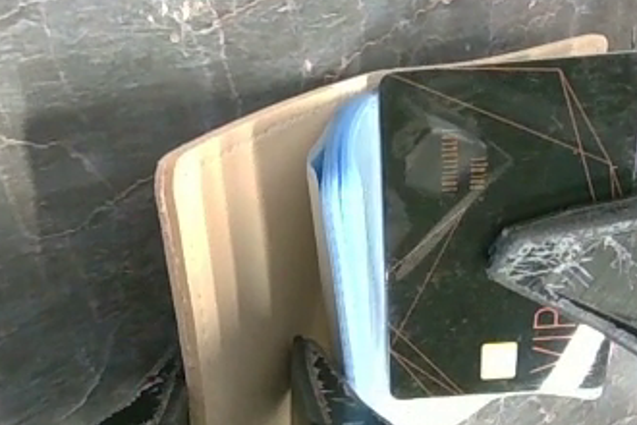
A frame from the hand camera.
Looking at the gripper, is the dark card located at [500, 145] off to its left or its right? right
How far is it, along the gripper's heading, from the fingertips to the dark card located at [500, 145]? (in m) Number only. 0.042
